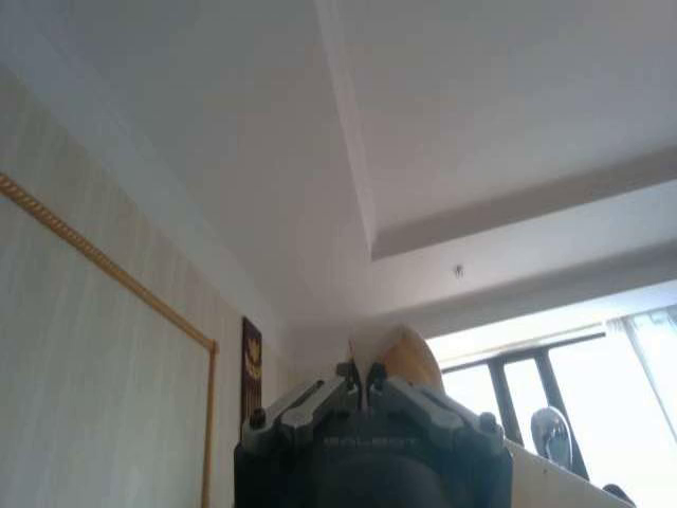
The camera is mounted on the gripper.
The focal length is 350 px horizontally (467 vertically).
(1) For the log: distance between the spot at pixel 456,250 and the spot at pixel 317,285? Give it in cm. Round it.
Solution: 115 centimeters
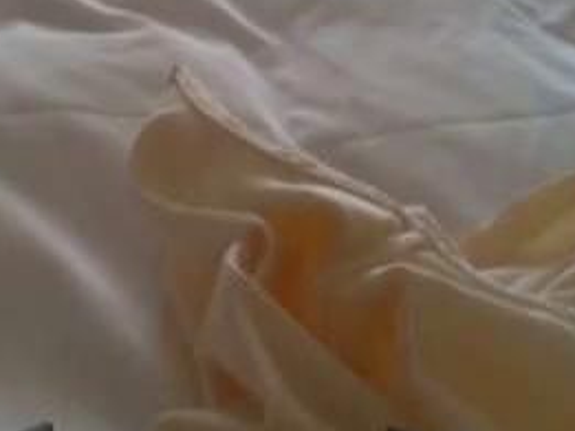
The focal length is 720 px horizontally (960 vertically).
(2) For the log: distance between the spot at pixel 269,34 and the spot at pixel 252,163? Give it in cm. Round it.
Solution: 29 centimeters
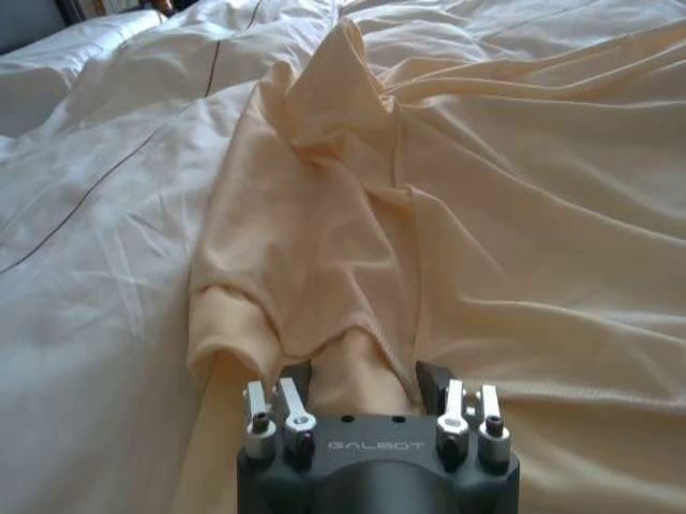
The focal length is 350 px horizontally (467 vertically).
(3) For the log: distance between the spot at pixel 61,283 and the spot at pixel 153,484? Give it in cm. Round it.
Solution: 11 centimeters
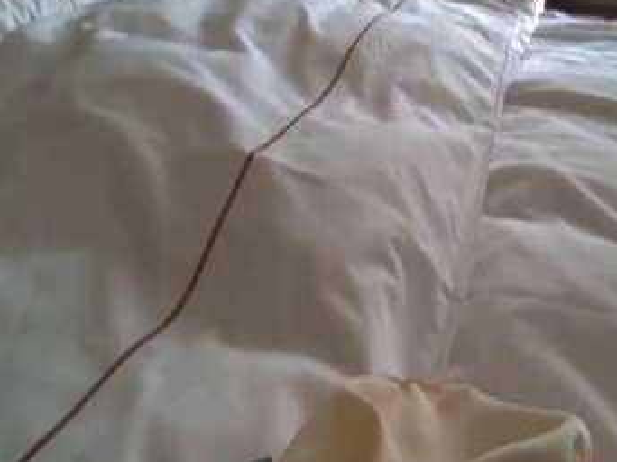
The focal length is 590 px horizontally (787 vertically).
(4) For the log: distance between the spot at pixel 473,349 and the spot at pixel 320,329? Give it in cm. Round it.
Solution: 12 centimeters
